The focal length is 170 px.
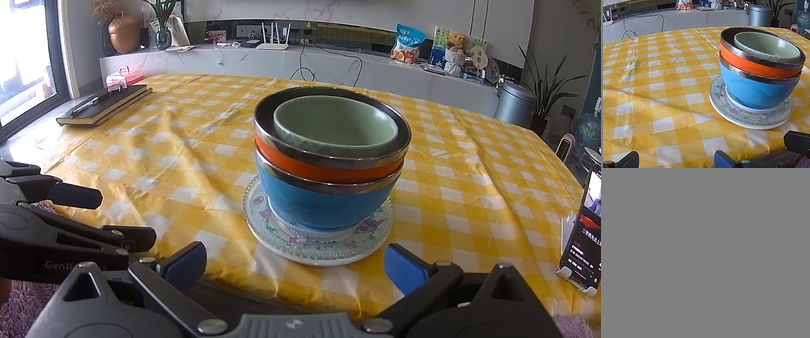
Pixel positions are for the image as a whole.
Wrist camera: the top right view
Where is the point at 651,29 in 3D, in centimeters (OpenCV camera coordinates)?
(-49.8, -53.7, 154.2)

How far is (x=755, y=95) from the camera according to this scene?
220 mm

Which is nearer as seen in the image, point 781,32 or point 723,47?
point 723,47

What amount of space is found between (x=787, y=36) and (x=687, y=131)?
0.667 m

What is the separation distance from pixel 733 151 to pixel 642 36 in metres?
0.558

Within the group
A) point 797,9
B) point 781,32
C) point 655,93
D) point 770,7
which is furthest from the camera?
point 797,9

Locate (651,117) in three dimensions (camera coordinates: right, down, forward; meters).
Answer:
(-0.085, 0.051, 0.257)

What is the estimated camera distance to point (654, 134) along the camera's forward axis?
0.230 meters

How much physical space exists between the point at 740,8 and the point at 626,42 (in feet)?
5.295

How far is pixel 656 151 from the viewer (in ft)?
0.674

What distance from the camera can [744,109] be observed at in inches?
9.90

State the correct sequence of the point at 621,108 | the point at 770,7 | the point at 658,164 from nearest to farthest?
1. the point at 658,164
2. the point at 621,108
3. the point at 770,7

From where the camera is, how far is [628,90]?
31.8 centimetres

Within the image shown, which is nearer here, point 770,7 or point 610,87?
point 610,87

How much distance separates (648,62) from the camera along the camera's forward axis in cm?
42.2

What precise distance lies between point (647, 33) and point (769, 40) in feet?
4.905

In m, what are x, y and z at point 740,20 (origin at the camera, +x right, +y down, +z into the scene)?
(0.395, -0.701, 1.803)

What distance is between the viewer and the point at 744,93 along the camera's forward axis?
22.9 cm

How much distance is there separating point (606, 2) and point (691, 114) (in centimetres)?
178.1

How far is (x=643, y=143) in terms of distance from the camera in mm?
215

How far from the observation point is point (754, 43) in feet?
0.865

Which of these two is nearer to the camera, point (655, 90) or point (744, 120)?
point (744, 120)

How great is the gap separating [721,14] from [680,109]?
64.22 inches
